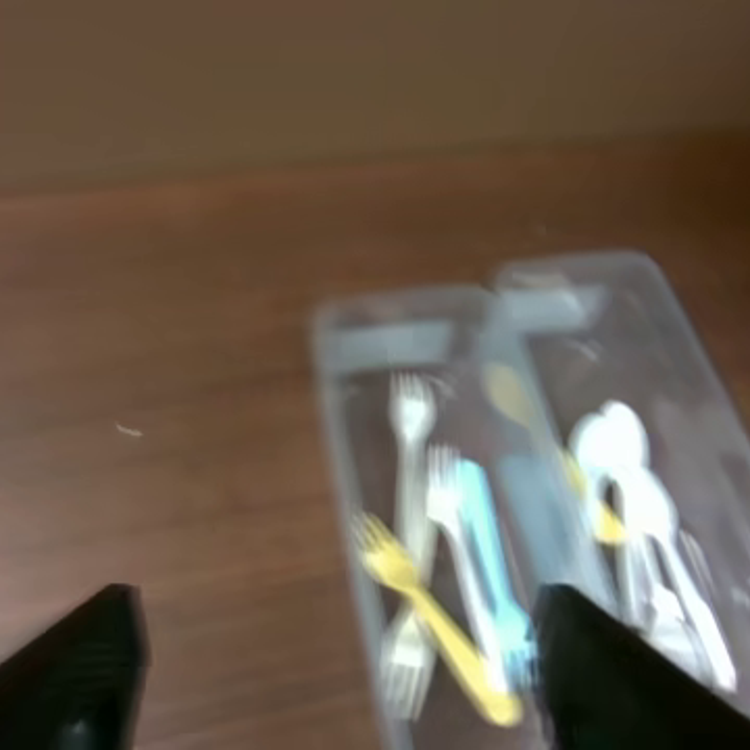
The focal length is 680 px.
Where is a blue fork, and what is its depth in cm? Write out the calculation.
Location: (478, 503)
Opposite edges: (466, 458), (526, 681)
Size in pixels = √((526 − 466)² + (681 − 458)²) = 231 px
True size ≈ 15.8 cm
Distance = focal length × true size / size in pixels = 680 × 15.8 / 231 = 46.5 cm
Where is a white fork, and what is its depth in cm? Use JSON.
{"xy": [409, 653], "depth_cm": 44.5}
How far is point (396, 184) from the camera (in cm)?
64.9
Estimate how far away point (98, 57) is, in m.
0.513
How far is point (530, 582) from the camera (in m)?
0.474
